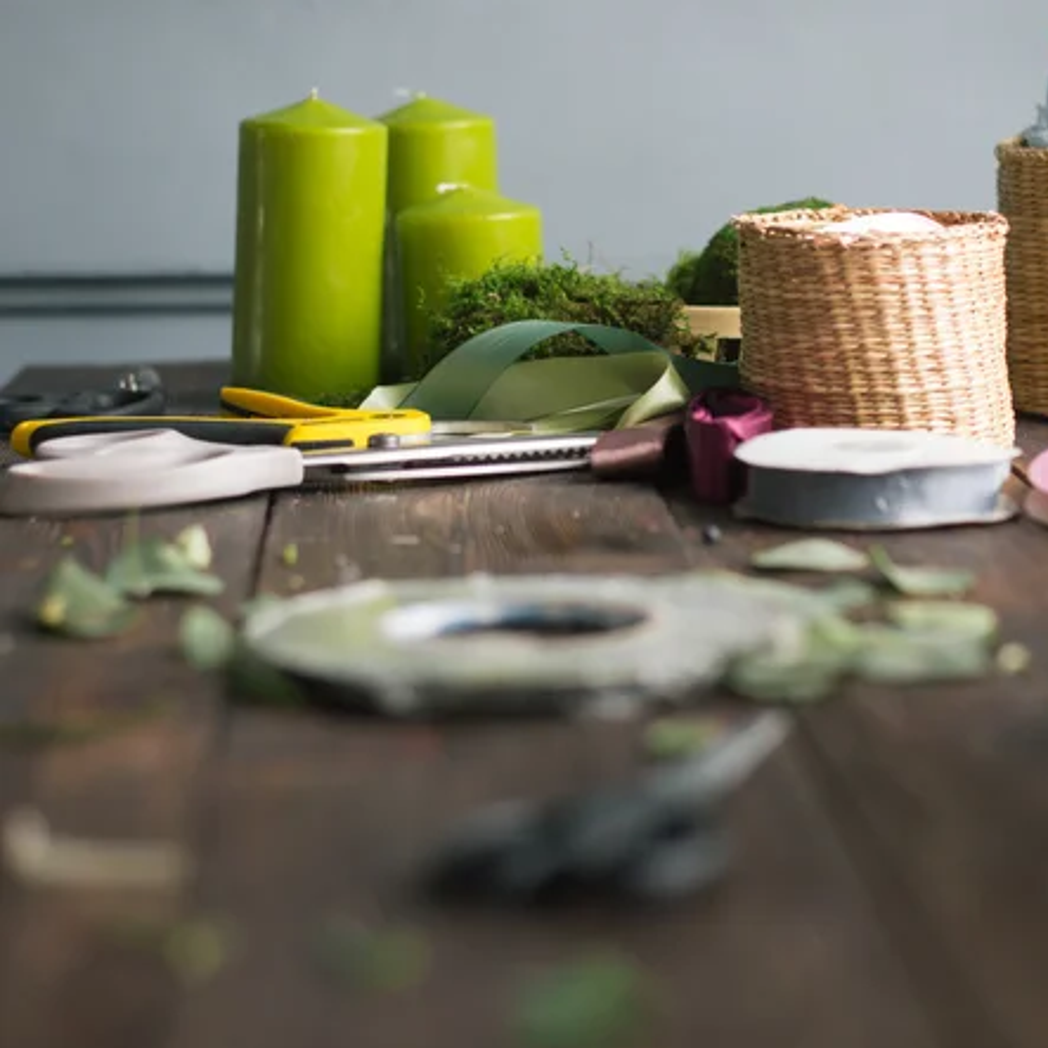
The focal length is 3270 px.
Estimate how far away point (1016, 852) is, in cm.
94.5
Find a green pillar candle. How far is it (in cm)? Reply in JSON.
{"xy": [308, 251], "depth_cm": 161.0}
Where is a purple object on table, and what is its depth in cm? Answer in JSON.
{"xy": [722, 438], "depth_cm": 134.1}
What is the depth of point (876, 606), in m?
1.16
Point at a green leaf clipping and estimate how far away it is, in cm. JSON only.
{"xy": [583, 1013], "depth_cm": 86.3}
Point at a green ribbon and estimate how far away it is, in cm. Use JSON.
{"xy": [557, 382], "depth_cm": 147.3}
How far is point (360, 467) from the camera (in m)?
1.38
